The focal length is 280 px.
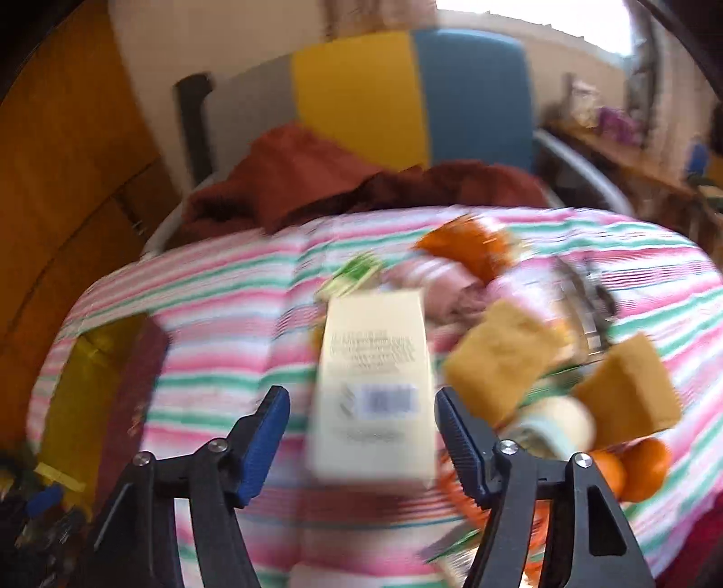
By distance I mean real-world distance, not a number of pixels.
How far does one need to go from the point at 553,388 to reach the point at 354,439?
183 mm

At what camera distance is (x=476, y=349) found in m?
0.16

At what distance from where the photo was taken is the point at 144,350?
252 millimetres

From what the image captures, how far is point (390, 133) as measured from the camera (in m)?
0.70

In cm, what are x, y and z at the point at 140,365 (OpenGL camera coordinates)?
(-25.0, -5.7, -24.1)

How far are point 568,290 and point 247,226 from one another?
0.53 metres

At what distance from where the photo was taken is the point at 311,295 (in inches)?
11.62

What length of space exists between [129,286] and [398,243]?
54.2 centimetres

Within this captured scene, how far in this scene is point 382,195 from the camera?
0.45 meters

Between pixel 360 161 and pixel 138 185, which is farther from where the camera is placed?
pixel 138 185

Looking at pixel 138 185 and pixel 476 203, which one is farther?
pixel 138 185

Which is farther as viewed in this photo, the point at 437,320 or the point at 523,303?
the point at 437,320

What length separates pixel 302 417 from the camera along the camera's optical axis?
0.690 feet

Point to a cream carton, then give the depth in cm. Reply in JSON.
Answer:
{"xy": [372, 385], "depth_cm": 11.7}

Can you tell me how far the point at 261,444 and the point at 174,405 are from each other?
0.23 meters

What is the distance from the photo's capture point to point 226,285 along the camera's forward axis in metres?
0.34

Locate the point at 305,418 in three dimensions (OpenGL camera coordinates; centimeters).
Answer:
(-4.4, -8.2, -21.0)

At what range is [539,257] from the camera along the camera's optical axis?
0.912 ft
